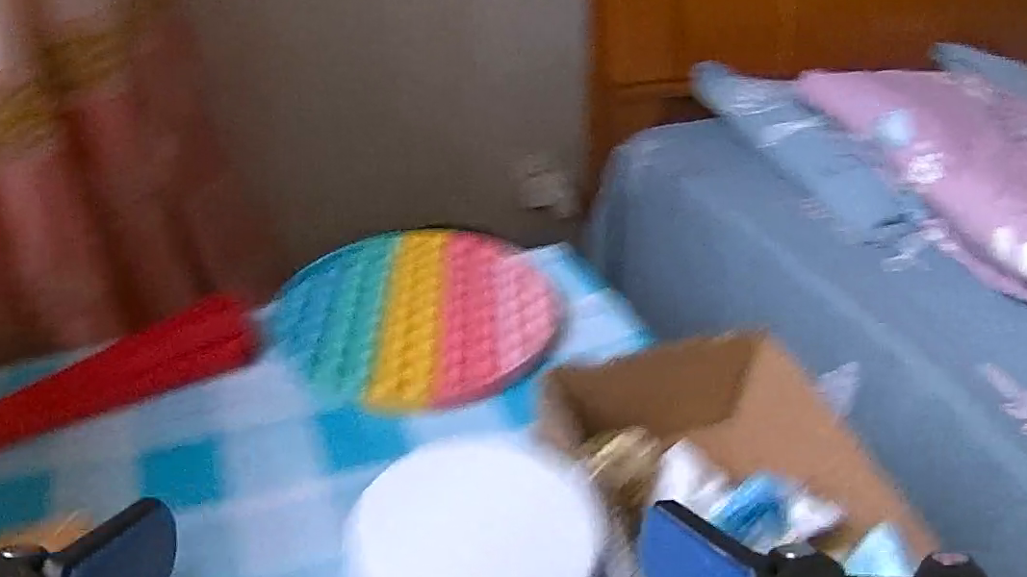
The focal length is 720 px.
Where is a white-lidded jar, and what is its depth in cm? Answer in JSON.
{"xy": [477, 539], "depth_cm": 26.4}
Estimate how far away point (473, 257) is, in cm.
55.0
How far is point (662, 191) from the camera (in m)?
0.984
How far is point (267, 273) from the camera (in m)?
1.158
